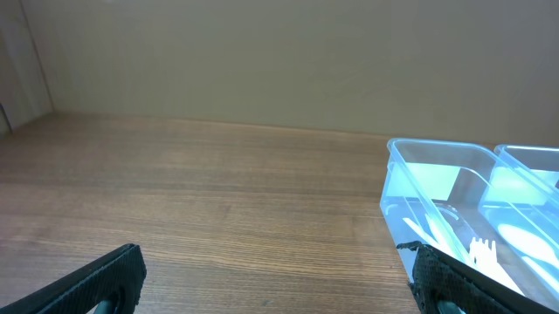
Question: How far left or right should I steer the arm to line up with the white fork? Give it in inches. Return JSON. Count right as positive.
Answer: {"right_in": 9.5}

Question: depth of the white fork
Give it in inches. Return JSON.
Answer: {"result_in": 13.1}

